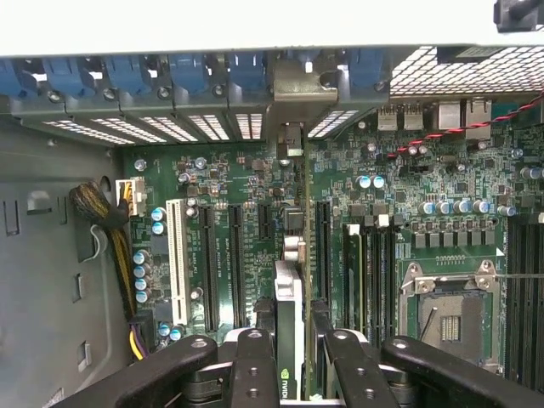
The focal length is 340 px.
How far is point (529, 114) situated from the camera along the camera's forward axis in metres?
0.228

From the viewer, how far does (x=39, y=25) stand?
0.083 meters

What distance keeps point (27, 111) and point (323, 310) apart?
0.140 meters

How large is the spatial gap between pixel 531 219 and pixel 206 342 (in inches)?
9.68

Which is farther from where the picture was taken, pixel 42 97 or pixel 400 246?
pixel 400 246

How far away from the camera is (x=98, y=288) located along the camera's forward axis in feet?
0.673

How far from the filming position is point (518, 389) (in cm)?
7.8

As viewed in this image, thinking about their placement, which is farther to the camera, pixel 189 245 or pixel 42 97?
pixel 189 245

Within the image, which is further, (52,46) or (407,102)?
(407,102)

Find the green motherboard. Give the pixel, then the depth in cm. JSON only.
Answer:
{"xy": [382, 186], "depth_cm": 24.4}

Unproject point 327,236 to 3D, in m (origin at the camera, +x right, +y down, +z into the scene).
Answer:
(0.041, 0.021, 0.241)

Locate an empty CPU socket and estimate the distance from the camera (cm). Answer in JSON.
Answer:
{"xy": [449, 316], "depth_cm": 25.1}

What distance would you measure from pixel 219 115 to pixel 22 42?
2.86 inches

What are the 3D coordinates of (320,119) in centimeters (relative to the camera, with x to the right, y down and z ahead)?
(2.3, -4.1, 15.5)

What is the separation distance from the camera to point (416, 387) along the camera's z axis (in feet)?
0.307

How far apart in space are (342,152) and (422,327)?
14.5cm

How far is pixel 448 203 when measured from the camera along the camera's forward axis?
239 millimetres

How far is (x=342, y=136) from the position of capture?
0.240 m

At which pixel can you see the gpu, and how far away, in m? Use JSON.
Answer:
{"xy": [290, 314], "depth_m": 0.136}

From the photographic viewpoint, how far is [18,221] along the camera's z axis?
0.457ft
